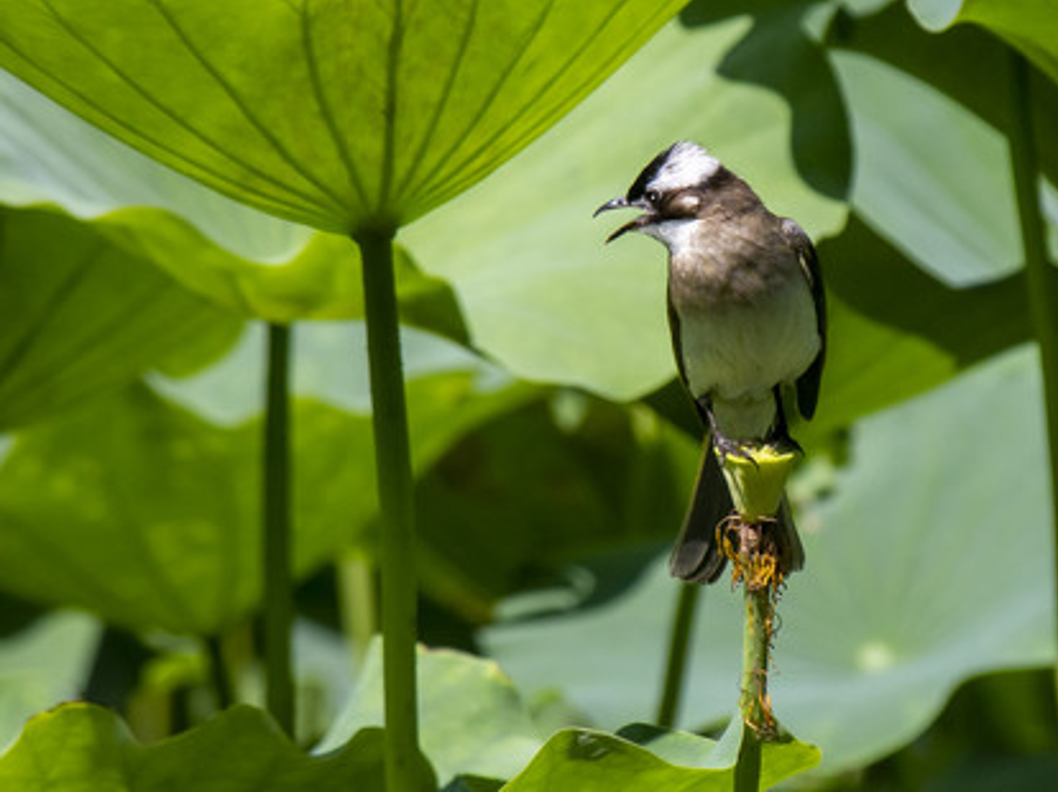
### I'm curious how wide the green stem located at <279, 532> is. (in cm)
1.3 centimetres

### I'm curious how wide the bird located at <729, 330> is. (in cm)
5.5 centimetres

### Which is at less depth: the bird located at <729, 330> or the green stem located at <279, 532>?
the bird

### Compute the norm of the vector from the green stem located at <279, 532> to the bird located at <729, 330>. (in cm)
42.8 centimetres

